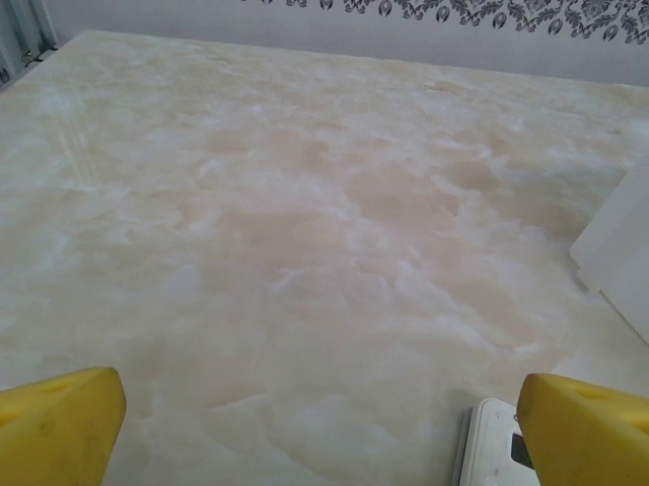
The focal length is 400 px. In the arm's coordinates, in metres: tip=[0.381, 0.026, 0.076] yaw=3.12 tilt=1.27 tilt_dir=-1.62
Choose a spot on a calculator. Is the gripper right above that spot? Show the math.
Calculator: pixel (492, 446)
Where the gripper would land: (299, 477)
Error right in the image: about 0.066 m
Error up in the image: about 0.008 m
Image right, in the arm's axes = (cos(yaw), sin(yaw)) = (cos(3.12), sin(3.12)) = (-1.000, 0.022)
Image up, in the arm's axes = (-sin(yaw), cos(yaw)) = (-0.022, -1.000)
Move = error right * image right + error up * image up = 0.066 * (-1.000, 0.022) + 0.008 * (-0.022, -1.000) = (-0.066, -0.007) m
Target = tip + move = (0.381, 0.026) + (-0.066, -0.007) = (0.315, 0.019) m
Length of the move = sqrt((-0.066)^2 + (-0.007)^2) = 0.066 m
Lined up (within 0.02 m)? 0.066 >= 0.02, so no
